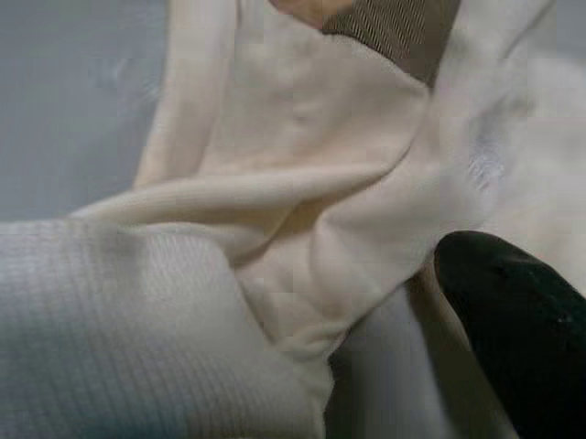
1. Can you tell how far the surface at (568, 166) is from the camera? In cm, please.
11 cm
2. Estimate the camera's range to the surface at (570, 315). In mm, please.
62 mm
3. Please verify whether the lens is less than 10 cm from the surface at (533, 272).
Yes
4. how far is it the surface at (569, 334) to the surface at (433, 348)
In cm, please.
4 cm
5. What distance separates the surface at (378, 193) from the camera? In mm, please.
99 mm
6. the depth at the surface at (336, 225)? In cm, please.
10 cm
